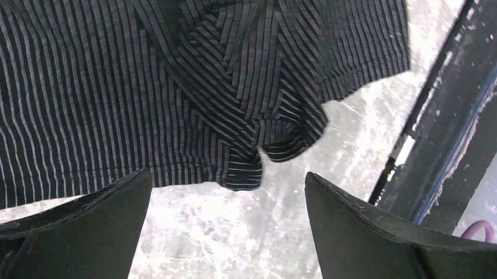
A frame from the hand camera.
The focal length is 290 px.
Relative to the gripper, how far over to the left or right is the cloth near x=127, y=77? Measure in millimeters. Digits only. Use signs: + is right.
-68
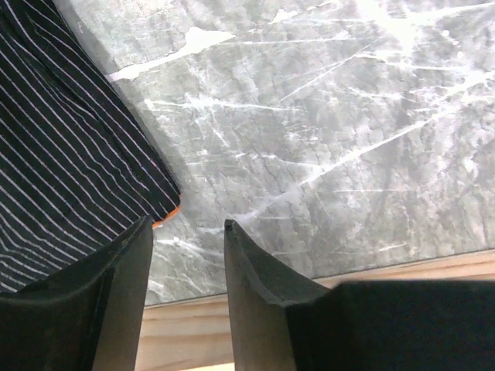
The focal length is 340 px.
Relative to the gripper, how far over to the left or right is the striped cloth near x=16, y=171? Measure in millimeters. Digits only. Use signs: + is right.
-85
